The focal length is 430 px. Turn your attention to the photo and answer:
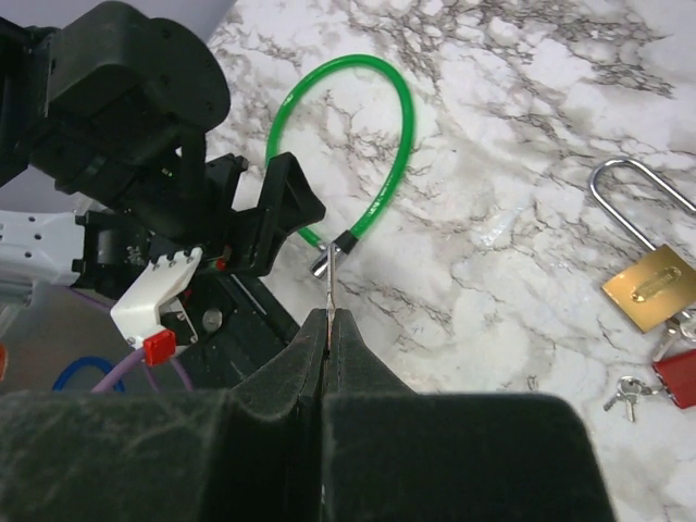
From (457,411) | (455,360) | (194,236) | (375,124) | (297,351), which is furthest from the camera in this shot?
(375,124)

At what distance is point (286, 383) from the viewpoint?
0.084 metres

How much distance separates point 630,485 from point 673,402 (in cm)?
6.9

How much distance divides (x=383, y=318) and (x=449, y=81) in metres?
0.253

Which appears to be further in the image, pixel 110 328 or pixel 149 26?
pixel 110 328

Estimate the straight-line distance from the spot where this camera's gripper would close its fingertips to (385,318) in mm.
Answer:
278

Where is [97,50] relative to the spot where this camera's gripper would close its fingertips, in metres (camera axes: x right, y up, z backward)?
(-0.107, 0.114, -0.039)

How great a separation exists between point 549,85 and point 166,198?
34.9cm

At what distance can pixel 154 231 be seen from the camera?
0.970 ft

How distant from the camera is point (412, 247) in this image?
42.4cm

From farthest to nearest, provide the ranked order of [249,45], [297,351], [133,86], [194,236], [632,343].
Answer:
[249,45] > [632,343] > [194,236] > [133,86] > [297,351]

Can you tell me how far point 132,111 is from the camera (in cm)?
21.0

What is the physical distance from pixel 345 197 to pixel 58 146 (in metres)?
0.285

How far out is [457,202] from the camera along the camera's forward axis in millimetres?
412

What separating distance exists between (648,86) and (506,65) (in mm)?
124

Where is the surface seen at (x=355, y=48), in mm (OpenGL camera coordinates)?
(5, 255, -503)

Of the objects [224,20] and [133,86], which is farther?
[224,20]

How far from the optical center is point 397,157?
44.2 centimetres

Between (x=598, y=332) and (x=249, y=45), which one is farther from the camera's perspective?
(x=249, y=45)

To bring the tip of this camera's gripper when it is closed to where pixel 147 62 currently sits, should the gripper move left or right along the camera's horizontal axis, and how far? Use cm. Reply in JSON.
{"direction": "left", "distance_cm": 8.8}

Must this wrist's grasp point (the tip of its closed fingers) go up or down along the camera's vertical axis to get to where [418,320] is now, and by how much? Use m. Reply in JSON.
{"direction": "down", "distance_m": 0.035}

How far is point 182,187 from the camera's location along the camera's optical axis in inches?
11.05

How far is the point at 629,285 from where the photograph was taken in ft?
1.060

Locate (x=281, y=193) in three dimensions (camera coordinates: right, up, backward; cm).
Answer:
(-5.1, 5.2, -31.4)

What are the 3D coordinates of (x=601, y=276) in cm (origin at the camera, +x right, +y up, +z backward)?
(20.5, -1.1, -34.6)

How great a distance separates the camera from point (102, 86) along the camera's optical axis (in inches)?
7.66

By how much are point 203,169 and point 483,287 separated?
0.255 m
